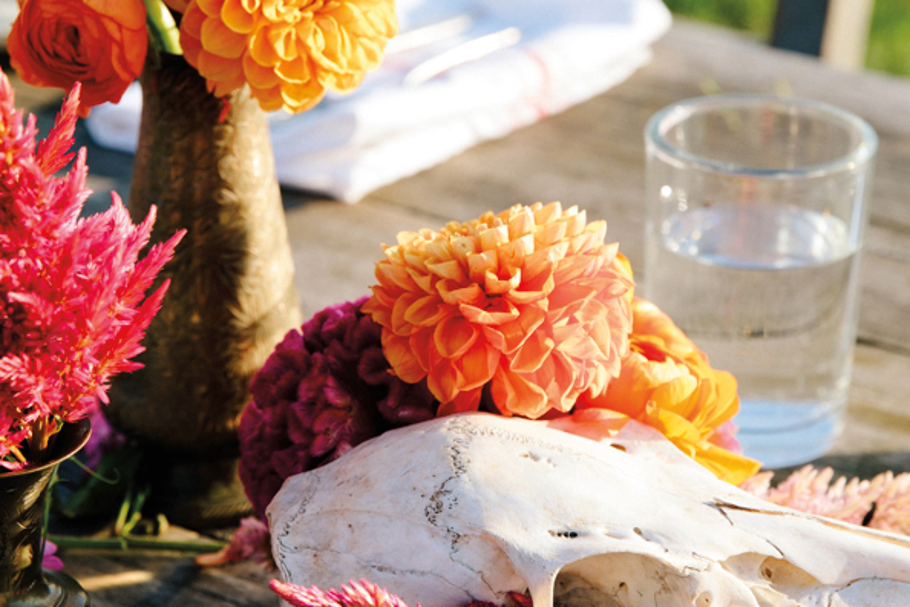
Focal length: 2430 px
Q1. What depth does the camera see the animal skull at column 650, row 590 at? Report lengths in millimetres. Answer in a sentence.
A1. The distance between the lens and the animal skull at column 650, row 590 is 734 millimetres.

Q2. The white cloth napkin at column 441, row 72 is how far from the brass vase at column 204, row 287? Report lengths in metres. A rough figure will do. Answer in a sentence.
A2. The estimated distance from the white cloth napkin at column 441, row 72 to the brass vase at column 204, row 287 is 0.39 metres.

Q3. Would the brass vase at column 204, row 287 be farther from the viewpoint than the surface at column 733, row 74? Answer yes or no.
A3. No.

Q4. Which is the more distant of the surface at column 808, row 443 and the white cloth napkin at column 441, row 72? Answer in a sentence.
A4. As for the surface at column 808, row 443 and the white cloth napkin at column 441, row 72, the farther away is the white cloth napkin at column 441, row 72.

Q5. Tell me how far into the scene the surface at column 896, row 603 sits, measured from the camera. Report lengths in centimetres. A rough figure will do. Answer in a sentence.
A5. The distance between the lens and the surface at column 896, row 603 is 74 centimetres.

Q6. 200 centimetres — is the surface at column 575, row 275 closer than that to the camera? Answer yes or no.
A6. Yes.

